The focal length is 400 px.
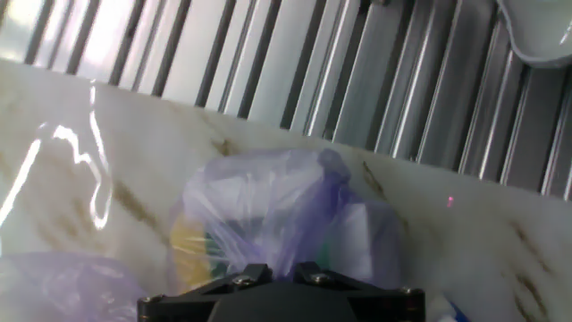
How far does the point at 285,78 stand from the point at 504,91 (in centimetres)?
16.2

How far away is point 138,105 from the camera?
34.2 centimetres

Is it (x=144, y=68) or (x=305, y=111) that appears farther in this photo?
(x=144, y=68)

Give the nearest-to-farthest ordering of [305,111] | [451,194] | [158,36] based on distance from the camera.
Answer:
[451,194], [305,111], [158,36]

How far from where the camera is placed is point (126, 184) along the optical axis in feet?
1.110

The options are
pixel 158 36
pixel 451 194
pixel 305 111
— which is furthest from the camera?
pixel 158 36

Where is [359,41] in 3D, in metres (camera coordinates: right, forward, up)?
(0.055, 0.311, 0.089)

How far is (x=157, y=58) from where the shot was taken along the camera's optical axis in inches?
13.63

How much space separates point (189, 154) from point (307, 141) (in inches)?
3.86

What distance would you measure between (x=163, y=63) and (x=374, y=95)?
181 mm

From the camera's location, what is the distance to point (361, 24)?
312 mm

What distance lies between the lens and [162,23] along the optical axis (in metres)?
0.348

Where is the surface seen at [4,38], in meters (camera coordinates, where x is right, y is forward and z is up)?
(-0.260, 0.369, 0.109)

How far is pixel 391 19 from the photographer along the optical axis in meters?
0.308

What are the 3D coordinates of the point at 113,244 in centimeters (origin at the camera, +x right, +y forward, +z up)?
(-14.6, 33.8, -7.3)

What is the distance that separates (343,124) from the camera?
1.019ft

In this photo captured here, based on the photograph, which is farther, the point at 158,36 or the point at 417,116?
the point at 158,36

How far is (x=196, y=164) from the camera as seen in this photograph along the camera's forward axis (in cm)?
32.8

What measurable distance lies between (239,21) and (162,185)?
0.491ft

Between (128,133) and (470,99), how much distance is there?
273 millimetres

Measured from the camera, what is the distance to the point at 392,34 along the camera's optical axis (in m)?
0.307

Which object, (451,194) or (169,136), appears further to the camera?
(169,136)

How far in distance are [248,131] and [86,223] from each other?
162 millimetres
